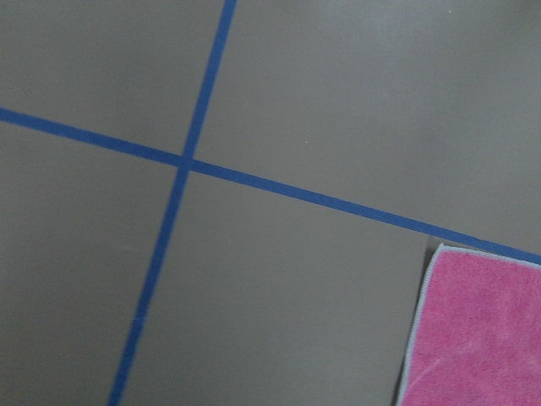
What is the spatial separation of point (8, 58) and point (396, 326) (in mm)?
415

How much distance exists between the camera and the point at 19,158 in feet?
1.017

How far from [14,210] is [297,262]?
24.0cm

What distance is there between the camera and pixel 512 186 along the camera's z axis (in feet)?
1.367

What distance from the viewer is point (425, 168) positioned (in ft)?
1.289

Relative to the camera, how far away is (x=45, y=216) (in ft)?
1.034

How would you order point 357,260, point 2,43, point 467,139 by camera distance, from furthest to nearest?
point 467,139, point 357,260, point 2,43

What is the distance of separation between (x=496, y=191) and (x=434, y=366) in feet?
0.631

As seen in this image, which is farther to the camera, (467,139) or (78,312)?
(467,139)

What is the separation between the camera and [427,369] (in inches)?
15.52

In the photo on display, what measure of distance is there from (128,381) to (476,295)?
34.7cm

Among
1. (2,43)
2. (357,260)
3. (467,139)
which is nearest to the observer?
(2,43)

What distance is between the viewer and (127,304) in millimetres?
331

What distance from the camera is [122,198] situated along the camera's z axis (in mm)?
328

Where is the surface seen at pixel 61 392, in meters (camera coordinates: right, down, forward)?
(-0.172, 0.154, 0.320)

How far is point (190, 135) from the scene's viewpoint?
339 mm

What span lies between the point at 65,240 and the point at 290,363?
0.736 ft

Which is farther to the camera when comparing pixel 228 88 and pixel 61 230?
pixel 228 88

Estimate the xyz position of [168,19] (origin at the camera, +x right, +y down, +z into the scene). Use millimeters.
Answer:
(-86, -156, 332)

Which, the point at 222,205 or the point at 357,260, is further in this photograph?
the point at 357,260

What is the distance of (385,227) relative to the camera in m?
0.384

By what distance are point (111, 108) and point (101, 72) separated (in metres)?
0.030

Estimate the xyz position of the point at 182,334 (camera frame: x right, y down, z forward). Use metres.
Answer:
(-0.077, 0.113, 0.341)
